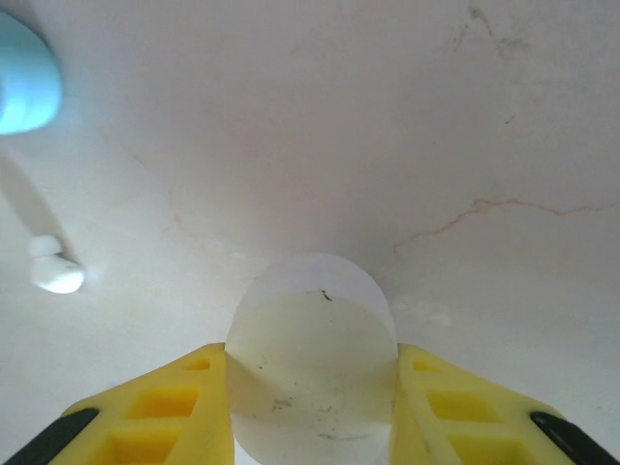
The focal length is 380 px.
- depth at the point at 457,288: 12 centimetres
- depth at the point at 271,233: 14 centimetres
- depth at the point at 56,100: 14 centimetres
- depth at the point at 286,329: 8 centimetres
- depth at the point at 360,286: 9 centimetres
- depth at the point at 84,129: 15 centimetres
